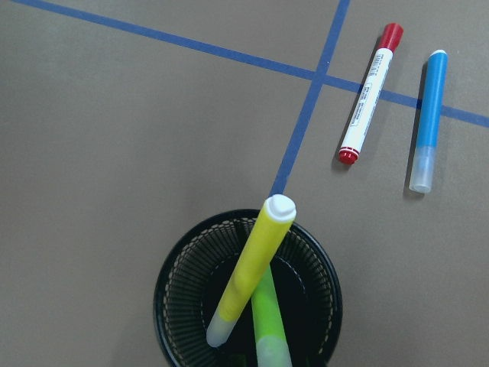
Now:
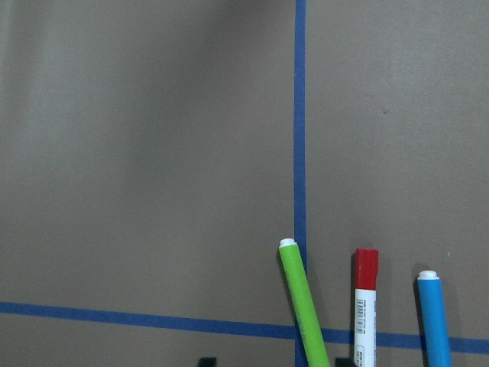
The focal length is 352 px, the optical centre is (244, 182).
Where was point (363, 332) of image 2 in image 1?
[374, 74]
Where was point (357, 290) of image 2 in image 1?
[378, 50]
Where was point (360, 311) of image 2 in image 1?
[376, 61]
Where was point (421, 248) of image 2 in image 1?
[438, 43]
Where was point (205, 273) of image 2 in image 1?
[250, 19]
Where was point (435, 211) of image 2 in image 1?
[458, 23]
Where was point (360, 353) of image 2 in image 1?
[367, 88]
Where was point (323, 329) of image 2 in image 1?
[339, 79]
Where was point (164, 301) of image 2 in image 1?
[208, 30]
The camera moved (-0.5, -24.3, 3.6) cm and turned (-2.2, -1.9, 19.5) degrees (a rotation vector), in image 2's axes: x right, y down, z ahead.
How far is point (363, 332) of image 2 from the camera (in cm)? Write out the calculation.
Same point in image 1: (374, 74)
Lens distortion: small
Corrected for the turn = (374, 74) rotated by (2.2, 1.9, -19.5) degrees = (342, 18)
Shift in y = 18 − 332 = -314 px
Pixels from centre = 18 − 182 = -164 px
Depth = (focal length × move down − pixels from centre × move ahead) ÷ shift = (352 × (-24.3) − (-164) × 3.6) ÷ (-314) = (-8553.6 − (-590.4)) ÷ (-314) = -7963.2 ÷ (-314) = 25.4 cm
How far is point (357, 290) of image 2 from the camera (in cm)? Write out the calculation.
Same point in image 1: (378, 50)
Lens distortion: small
Corrected for the turn = (378, 50) rotated by (2.2, 1.9, -19.5) degrees = (338, -8)
Shift in y = -8 − 290 = -298 px
Pixels from centre = -8 − 182 = -190 px
Depth = (focal length × move down − pixels from centre × move ahead) ÷ shift = (352 × (-24.3) − (-190) × 3.6) ÷ (-298) = (-8553.6 − (-684)) ÷ (-298) = -7869.6 ÷ (-298) = 26.4 cm
